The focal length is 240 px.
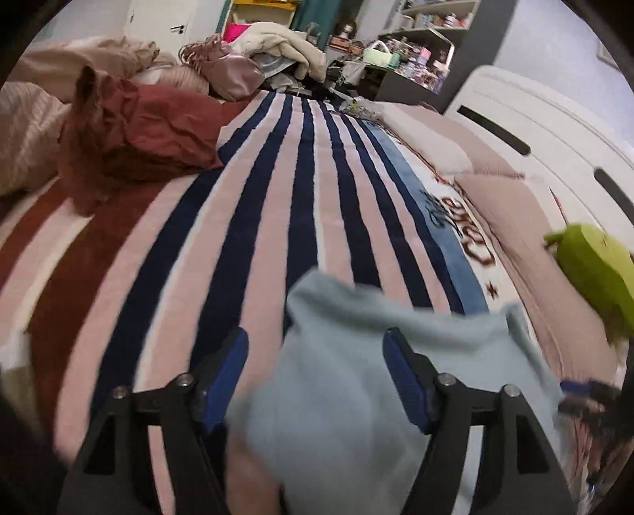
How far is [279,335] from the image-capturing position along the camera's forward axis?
0.183 meters

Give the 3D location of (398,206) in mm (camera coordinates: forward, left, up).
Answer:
(399, -143, 107)

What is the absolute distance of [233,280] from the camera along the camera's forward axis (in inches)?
8.03

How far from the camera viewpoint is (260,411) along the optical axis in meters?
0.137

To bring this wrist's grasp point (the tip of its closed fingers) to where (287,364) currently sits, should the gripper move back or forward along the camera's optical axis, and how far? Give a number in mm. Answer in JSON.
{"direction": "forward", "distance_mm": 35}

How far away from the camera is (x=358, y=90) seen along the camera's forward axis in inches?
47.07

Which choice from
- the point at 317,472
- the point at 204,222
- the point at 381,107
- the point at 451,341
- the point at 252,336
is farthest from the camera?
the point at 381,107

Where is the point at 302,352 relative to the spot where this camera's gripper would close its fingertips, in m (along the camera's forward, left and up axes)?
(0.042, 0.011, -0.028)

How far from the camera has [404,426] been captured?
0.134 meters

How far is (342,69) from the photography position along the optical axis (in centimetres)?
138.9

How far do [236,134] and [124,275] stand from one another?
0.381 metres

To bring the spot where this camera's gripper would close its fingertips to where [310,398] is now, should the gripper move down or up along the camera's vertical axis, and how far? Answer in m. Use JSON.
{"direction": "down", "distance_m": 0.055}

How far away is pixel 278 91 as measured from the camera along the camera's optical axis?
1.257 metres

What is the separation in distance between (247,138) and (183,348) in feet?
1.370

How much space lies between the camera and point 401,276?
0.276 metres

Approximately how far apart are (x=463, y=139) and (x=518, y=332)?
0.787 meters

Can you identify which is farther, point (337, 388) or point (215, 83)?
point (215, 83)

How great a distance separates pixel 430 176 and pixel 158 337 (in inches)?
27.00

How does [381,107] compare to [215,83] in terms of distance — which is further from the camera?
[381,107]

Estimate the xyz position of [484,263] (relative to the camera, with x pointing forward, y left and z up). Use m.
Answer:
(0.365, -0.305, 0.007)

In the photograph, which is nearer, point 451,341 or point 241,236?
point 451,341

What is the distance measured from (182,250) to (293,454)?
0.638ft

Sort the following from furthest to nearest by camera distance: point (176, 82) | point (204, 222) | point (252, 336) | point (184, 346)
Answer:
point (176, 82) → point (204, 222) → point (252, 336) → point (184, 346)

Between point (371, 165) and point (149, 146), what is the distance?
0.436 m

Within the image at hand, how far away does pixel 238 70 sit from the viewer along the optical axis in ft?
1.742

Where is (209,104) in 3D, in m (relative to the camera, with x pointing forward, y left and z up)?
(0.290, 0.170, 0.256)

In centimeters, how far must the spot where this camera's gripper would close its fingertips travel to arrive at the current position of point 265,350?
6.2
